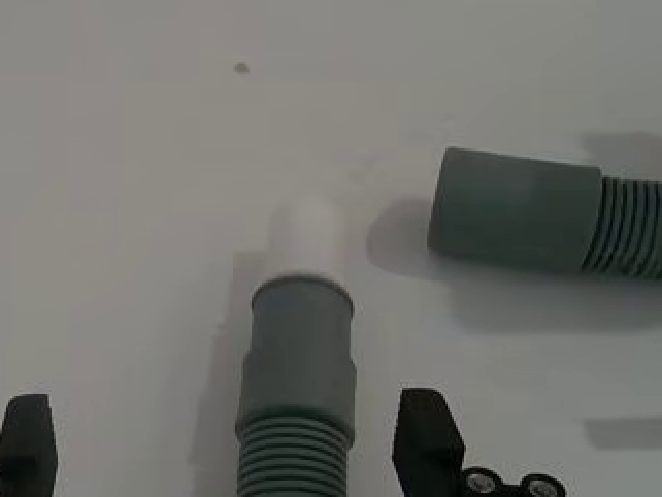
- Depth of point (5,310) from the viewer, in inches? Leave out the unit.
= 7.1
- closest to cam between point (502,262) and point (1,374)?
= point (1,374)
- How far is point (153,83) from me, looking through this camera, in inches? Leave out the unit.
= 9.4
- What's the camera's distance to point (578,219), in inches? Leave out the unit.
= 7.6
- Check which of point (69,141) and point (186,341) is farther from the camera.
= point (69,141)
